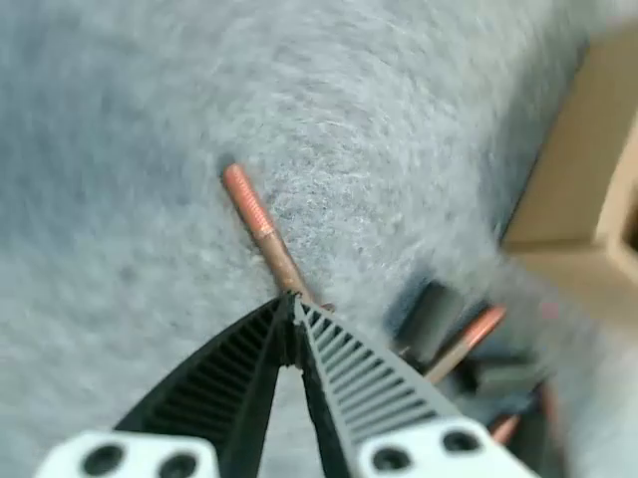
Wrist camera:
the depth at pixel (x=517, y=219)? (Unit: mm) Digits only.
237
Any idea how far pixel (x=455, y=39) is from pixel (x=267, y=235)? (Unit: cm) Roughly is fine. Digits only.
14
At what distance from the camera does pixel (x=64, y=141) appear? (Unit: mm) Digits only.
157
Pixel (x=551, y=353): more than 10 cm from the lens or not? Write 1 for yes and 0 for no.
1
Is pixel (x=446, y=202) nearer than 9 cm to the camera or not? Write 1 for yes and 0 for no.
0
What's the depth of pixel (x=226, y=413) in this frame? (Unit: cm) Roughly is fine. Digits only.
9
